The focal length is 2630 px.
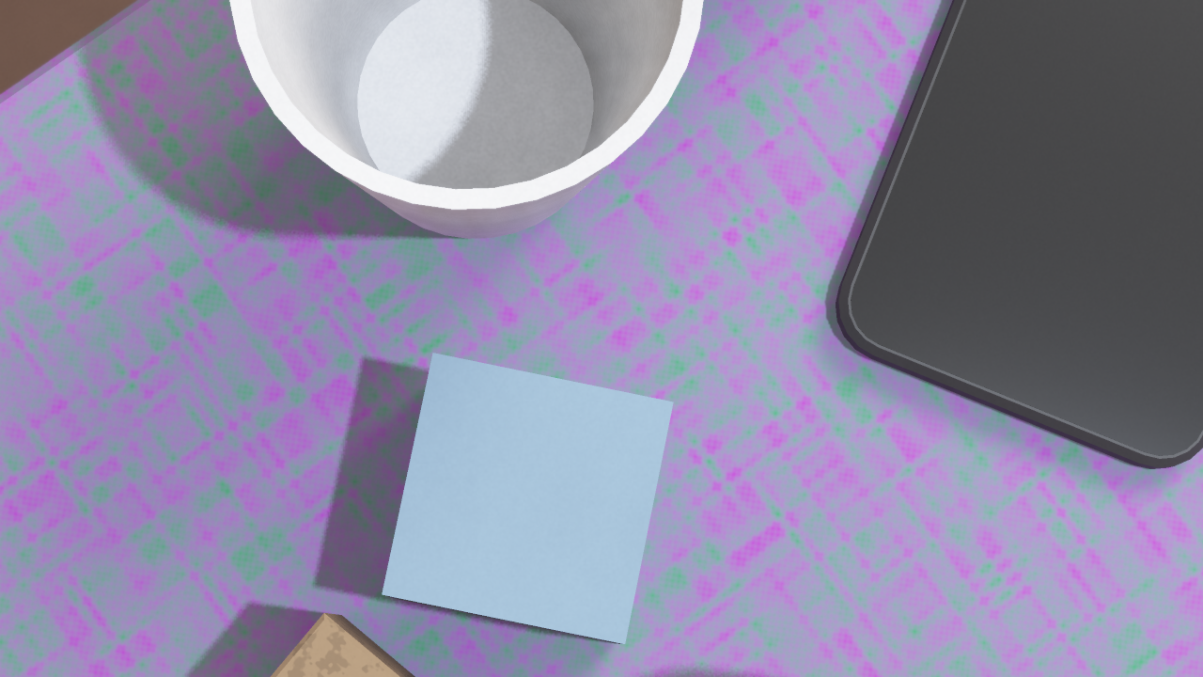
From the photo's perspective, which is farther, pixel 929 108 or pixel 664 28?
pixel 929 108

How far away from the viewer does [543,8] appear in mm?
488

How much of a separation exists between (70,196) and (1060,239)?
18.2 centimetres

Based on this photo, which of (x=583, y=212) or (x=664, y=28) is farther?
(x=583, y=212)

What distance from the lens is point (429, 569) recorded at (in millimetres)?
438

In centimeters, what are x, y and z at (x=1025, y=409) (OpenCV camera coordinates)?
(7.7, 1.3, 47.9)

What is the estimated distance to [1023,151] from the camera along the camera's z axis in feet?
1.59

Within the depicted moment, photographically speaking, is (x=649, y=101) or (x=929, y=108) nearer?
(x=649, y=101)

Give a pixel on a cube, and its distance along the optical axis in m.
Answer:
(527, 498), 0.440 m

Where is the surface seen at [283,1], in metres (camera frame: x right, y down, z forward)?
(-0.050, -0.053, 0.416)

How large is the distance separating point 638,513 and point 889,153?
9.4 cm

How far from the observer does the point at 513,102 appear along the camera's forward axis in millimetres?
486

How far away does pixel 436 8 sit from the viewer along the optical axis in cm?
48.7

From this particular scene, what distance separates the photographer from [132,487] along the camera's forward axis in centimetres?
47.9

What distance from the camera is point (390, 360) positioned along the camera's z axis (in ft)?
1.59

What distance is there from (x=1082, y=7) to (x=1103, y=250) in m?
0.05

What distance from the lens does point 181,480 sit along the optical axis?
48.0 cm

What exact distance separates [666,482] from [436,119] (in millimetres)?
79
